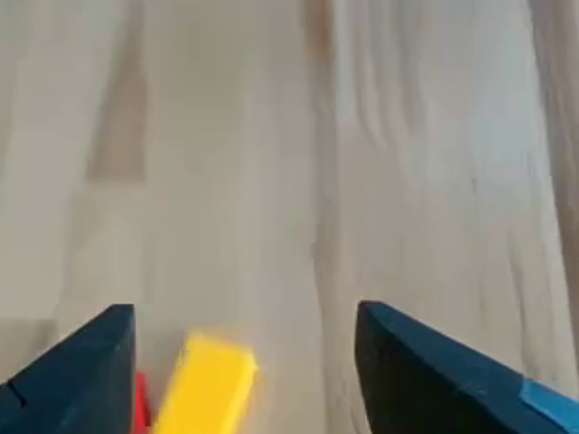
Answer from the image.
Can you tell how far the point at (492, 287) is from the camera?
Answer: Its depth is about 27.1cm.
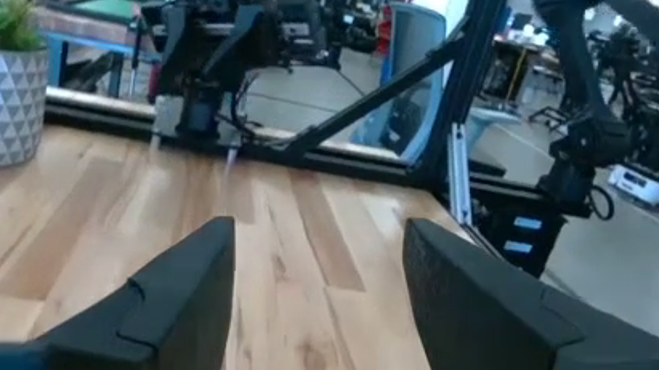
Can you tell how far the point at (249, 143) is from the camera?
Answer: Its depth is about 75.1cm.
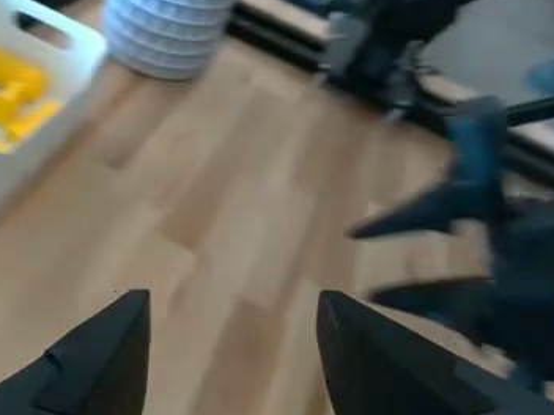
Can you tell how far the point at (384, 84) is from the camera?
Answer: Its depth is about 70.7cm.
